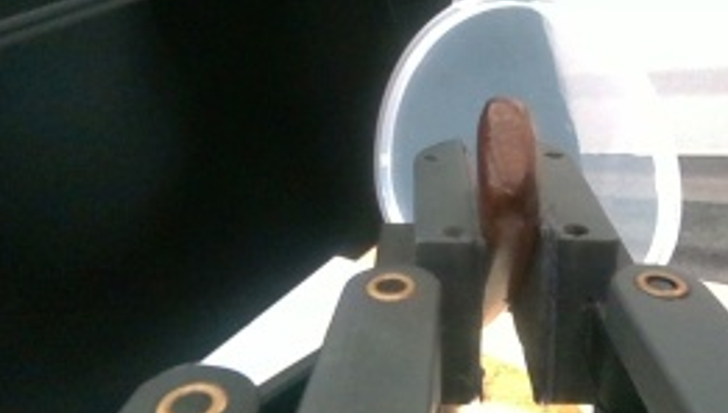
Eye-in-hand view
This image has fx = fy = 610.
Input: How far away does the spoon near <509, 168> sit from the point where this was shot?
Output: 0.09 m
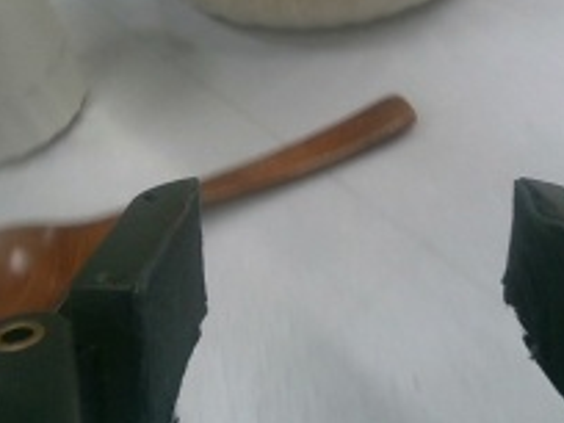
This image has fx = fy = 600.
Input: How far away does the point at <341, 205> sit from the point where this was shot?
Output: 0.19 m
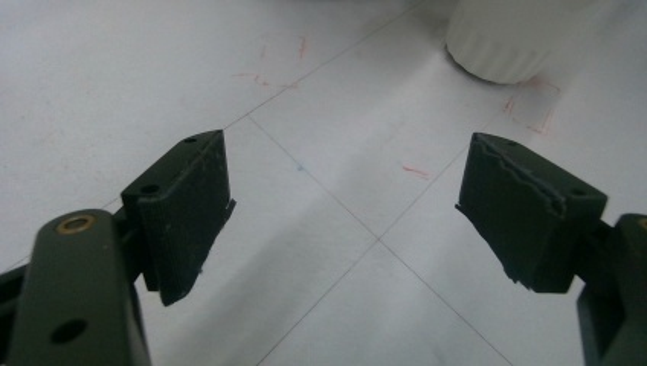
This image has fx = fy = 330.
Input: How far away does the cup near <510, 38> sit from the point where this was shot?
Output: 0.17 m
